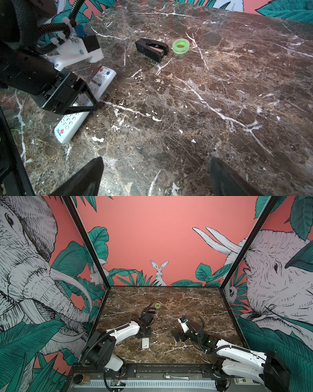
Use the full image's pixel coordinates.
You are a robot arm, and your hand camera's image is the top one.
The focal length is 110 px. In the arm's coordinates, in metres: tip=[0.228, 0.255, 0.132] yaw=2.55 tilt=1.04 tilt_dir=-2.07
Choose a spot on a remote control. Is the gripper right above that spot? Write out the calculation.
Remote control: pixel (69, 124)
Spot straight below the gripper: (164, 170)
Gap right in the picture ≈ -0.199 m
Gap up in the picture ≈ 0.082 m
Picture right, in the arm's axes = (cos(yaw), sin(yaw)) = (cos(2.55), sin(2.55)) = (-0.830, 0.558)
Picture up, in the arm's axes = (-sin(yaw), cos(yaw)) = (-0.558, -0.830)
Move = gap right · picture right + gap up · picture up = -0.199 · (-0.830, 0.558) + 0.082 · (-0.558, -0.830) = (0.119, -0.179) m
New position = tip + move = (0.228, 0.255) + (0.119, -0.179) = (0.347, 0.076) m
Distance to move = √(0.119² + (-0.179)²) = 0.215 m
Lined up (within 0.02 m)? 0.215 ≥ 0.02, so no
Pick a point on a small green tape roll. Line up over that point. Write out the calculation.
Small green tape roll: pixel (180, 46)
Spot straight below the gripper: (164, 170)
Gap right in the picture ≈ 0.070 m
Gap up in the picture ≈ 0.307 m
Picture right, in the arm's axes = (cos(yaw), sin(yaw)) = (cos(2.55), sin(2.55)) = (-0.830, 0.558)
Picture up, in the arm's axes = (-sin(yaw), cos(yaw)) = (-0.558, -0.830)
Move = gap right · picture right + gap up · picture up = 0.070 · (-0.830, 0.558) + 0.307 · (-0.558, -0.830) = (-0.229, -0.216) m
New position = tip + move = (0.228, 0.255) + (-0.229, -0.216) = (-0.001, 0.039) m
Distance to move = √((-0.229)² + (-0.216)²) = 0.315 m
Lined up to begin with (within 0.02 m)? 0.315 ≥ 0.02, so no
